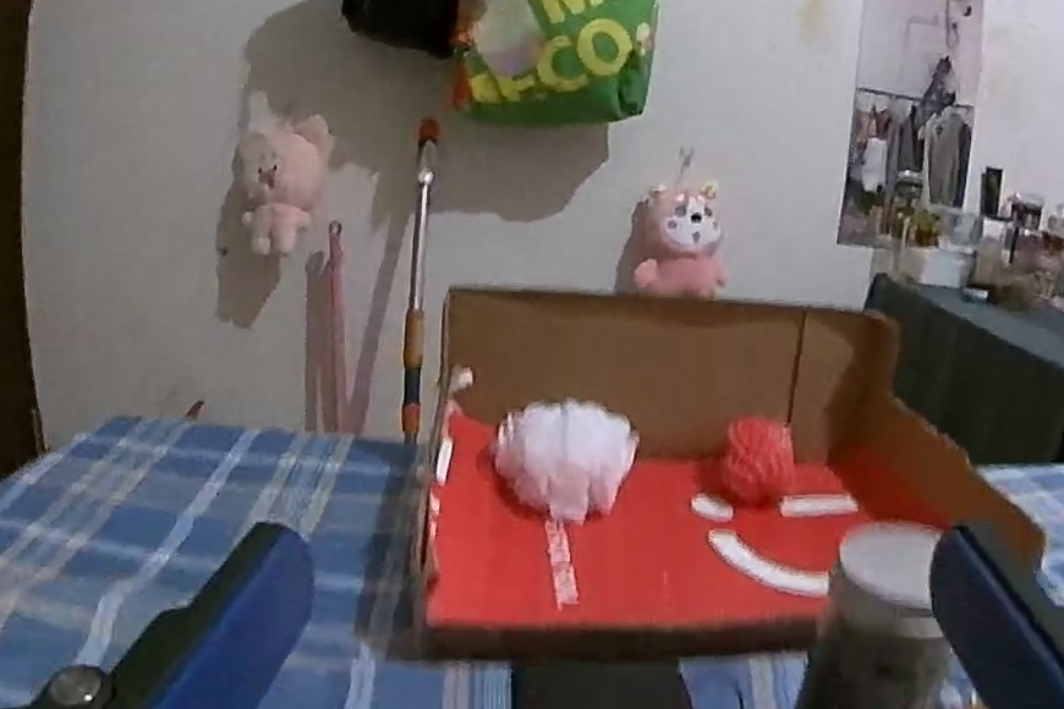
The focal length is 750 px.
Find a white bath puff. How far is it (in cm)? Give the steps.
Location: (564, 454)
Opposite edges: (499, 424), (621, 485)
Apparent size = √((621 − 499)² + (485 − 424)²) = 136 px
Physical size ≈ 9.3 cm
Distance = focal length × physical size ÷ apparent size = 750 × 9.3 ÷ 136 = 51.3 cm
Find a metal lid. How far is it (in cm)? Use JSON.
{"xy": [886, 560], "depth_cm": 25.7}
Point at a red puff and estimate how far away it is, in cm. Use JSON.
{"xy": [760, 460], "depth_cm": 53.6}
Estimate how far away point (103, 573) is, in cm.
34.9
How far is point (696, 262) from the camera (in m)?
1.362
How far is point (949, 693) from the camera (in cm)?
34.0
